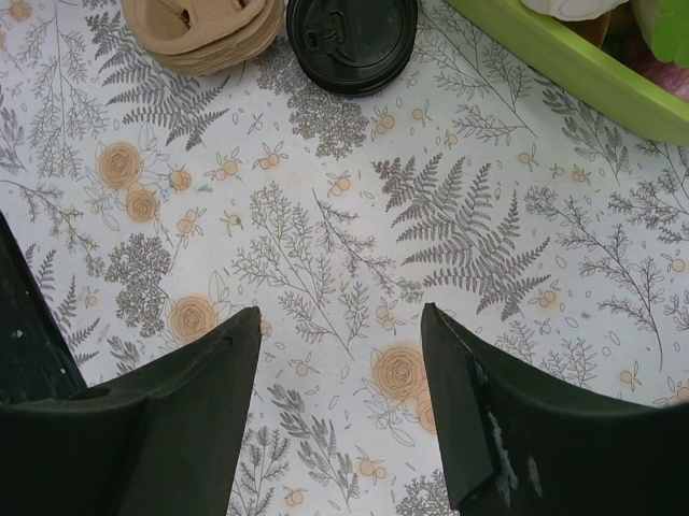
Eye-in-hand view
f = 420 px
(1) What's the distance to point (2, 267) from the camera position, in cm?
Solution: Approximately 36.8 centimetres
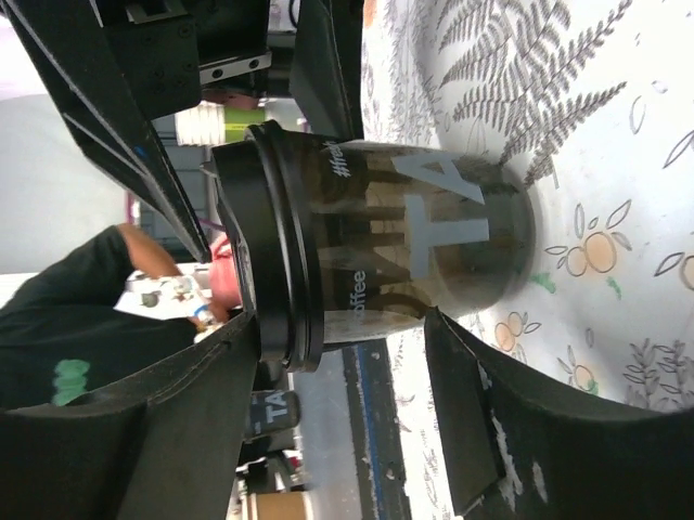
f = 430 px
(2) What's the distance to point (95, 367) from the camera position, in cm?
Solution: Approximately 94.9 centimetres
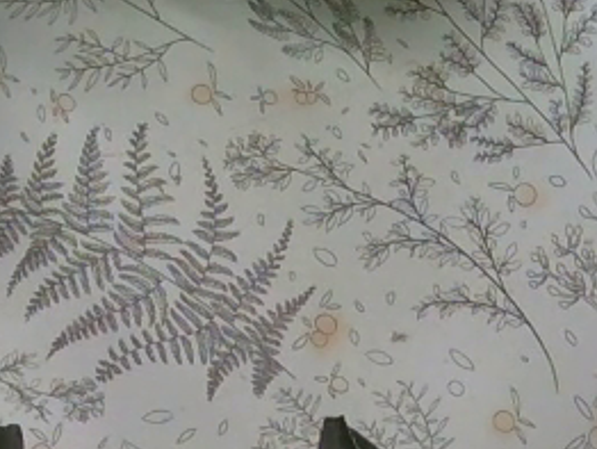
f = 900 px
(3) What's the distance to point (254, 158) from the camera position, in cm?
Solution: Approximately 36.9 centimetres
